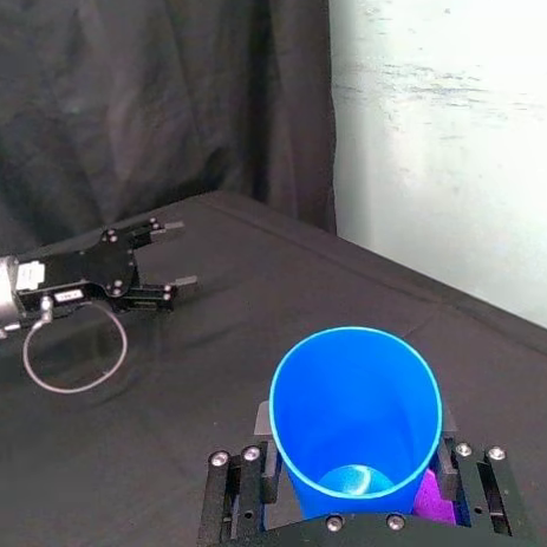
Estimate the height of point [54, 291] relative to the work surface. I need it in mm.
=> It's 116 millimeters up.
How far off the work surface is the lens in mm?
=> The camera is at 309 millimeters.
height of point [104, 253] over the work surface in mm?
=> Its height is 129 millimeters.
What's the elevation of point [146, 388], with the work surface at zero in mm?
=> It's 0 millimeters up.
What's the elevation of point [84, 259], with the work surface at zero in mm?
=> It's 129 millimeters up.
